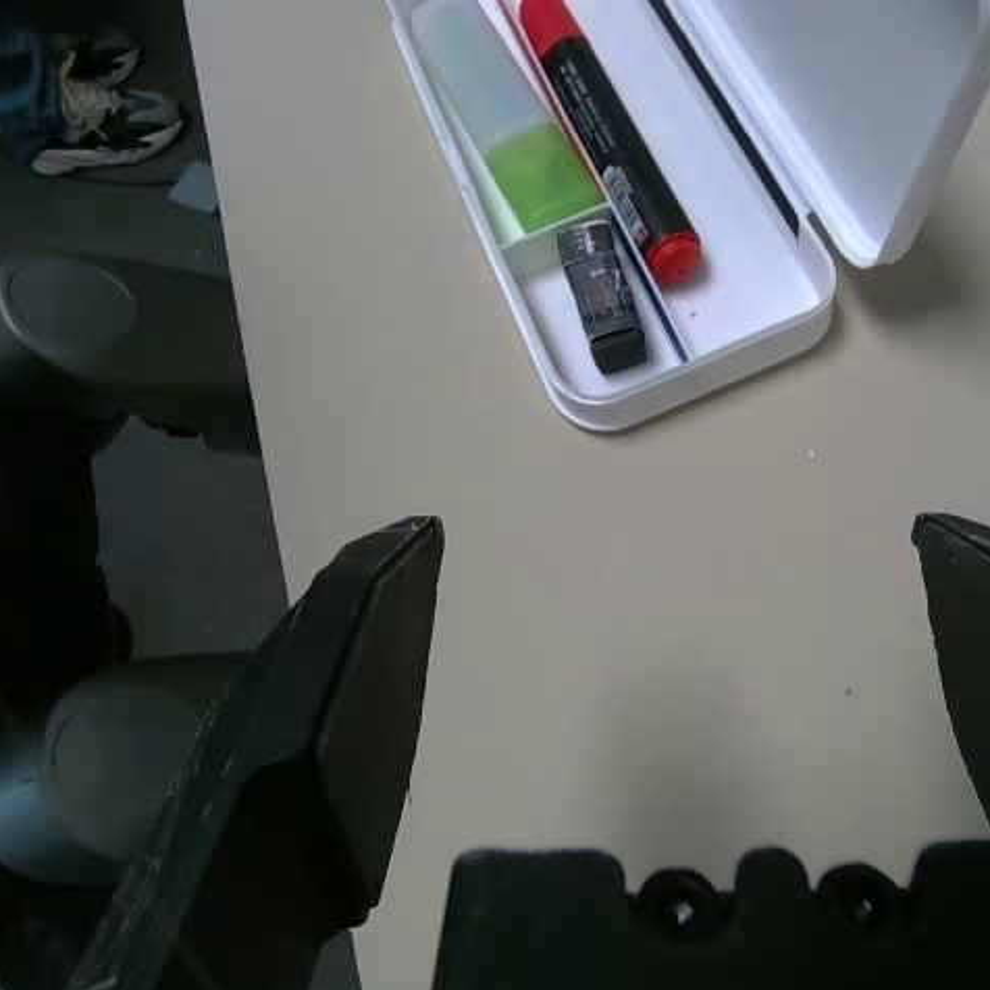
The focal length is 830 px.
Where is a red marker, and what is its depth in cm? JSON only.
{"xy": [654, 217], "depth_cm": 23.6}
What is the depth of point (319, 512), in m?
0.233
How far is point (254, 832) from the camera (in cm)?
7.3
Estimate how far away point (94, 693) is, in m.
0.339
